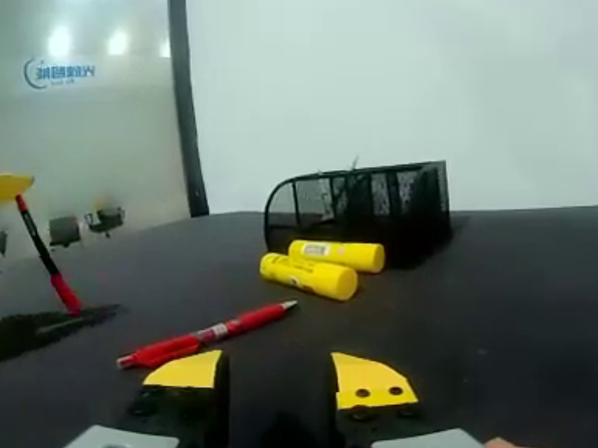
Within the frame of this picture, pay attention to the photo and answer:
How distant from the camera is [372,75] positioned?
0.605 metres

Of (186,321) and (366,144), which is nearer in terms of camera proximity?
(186,321)

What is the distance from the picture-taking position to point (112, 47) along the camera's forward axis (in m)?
0.841

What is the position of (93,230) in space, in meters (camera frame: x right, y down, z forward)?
(-0.620, 0.027, 0.856)

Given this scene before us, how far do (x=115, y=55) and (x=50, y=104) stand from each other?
0.281 metres

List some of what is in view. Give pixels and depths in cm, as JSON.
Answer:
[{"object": "red pen", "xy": [208, 334], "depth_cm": 22.0}, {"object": "holder", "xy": [361, 206], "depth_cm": 43.8}]

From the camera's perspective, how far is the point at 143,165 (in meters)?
0.972

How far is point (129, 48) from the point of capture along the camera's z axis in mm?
887

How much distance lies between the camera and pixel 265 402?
15.2 cm

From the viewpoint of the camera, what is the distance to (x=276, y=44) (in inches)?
29.39

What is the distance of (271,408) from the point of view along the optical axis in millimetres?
147

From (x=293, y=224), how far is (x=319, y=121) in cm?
34.5

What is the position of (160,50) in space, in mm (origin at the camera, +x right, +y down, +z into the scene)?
(-491, -616, 974)

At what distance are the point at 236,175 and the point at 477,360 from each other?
0.895 metres

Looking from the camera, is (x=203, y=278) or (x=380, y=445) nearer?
(x=380, y=445)

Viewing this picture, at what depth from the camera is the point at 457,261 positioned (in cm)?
31.1

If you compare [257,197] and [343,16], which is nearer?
[343,16]

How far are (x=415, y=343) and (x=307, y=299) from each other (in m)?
0.117
